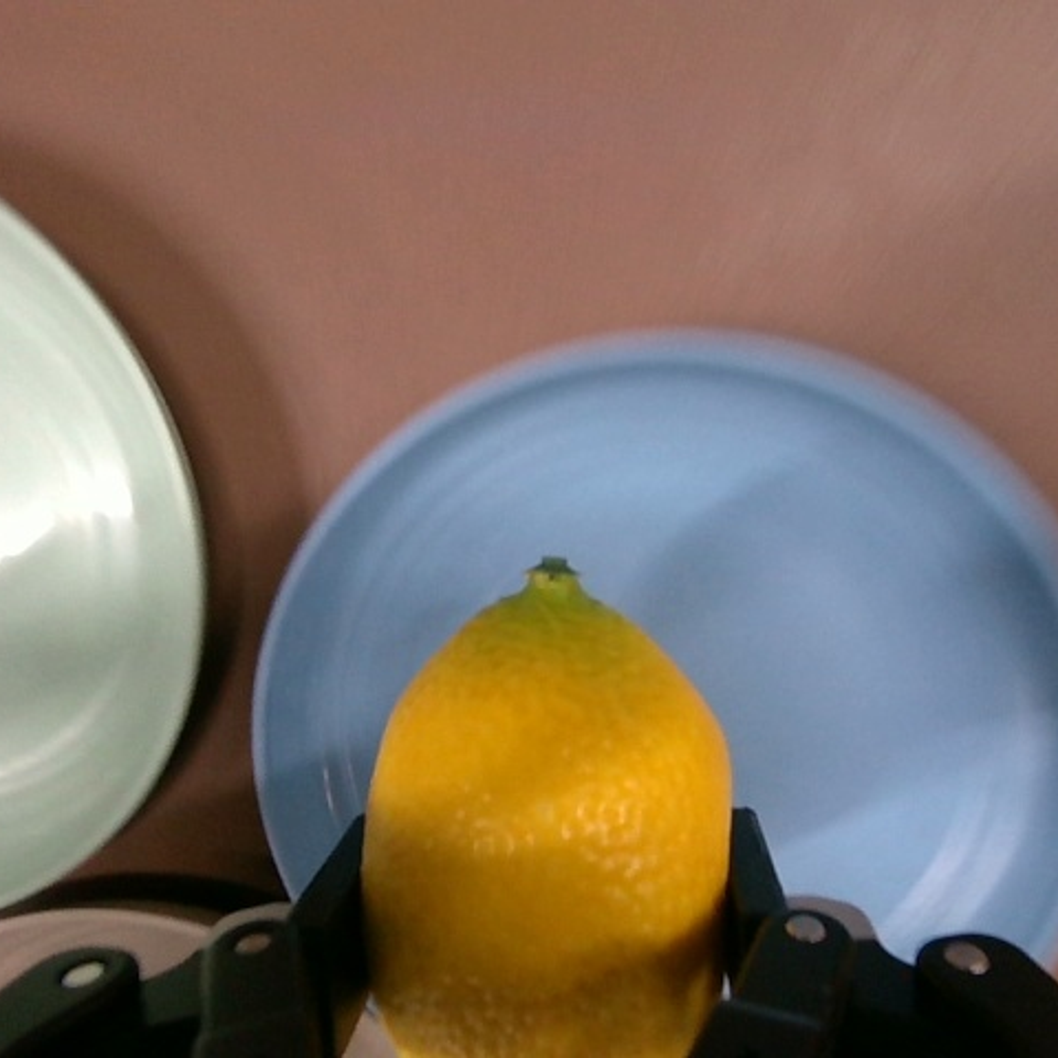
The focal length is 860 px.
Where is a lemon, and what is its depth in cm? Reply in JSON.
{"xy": [545, 860], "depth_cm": 10.9}
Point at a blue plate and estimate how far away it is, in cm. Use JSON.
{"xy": [878, 605], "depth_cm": 19.6}
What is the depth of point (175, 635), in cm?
21.0
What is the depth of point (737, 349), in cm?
19.3
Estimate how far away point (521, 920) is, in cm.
10.8
